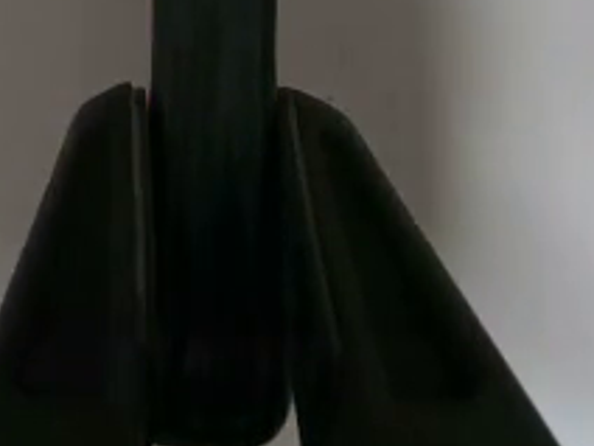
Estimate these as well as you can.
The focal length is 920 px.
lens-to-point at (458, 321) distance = 0.093 meters
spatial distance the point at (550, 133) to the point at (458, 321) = 0.087 meters
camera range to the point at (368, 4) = 0.161 meters
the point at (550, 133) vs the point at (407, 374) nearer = The point at (407, 374)
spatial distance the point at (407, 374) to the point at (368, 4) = 0.089 meters
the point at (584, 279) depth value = 0.176 meters
